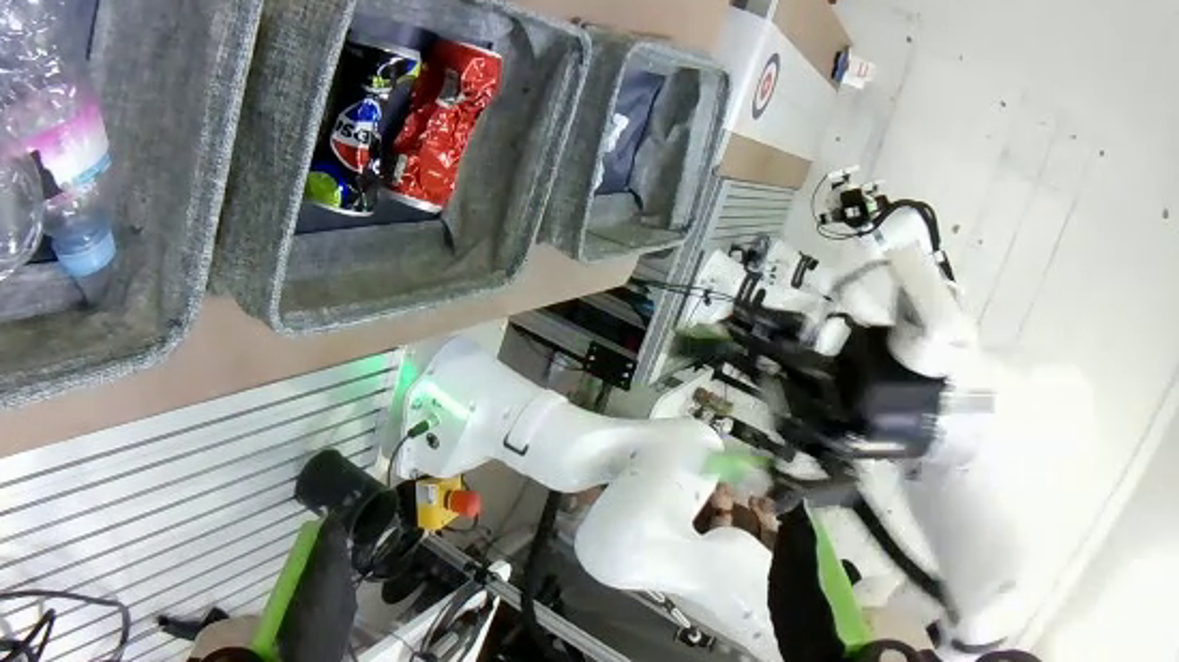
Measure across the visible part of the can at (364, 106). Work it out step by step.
Real size ~ 10.7 cm
Edge pixels: (332, 207), (384, 46)
Size in the image = sqrt((384 - 332)**2 + (207 - 46)**2) = 169 px
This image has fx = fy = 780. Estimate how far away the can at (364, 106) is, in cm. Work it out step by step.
Distance from the camera = focal length * real size / size in the image = 780 * 10.7 / 169 = 49.4 cm
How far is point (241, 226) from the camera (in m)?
0.422
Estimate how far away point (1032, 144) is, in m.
2.819
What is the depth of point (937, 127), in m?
3.070
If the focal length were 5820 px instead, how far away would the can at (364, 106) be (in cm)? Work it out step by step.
Distance from the camera = focal length * real size / size in the image = 5820 * 10.7 / 169 = 368.5 cm
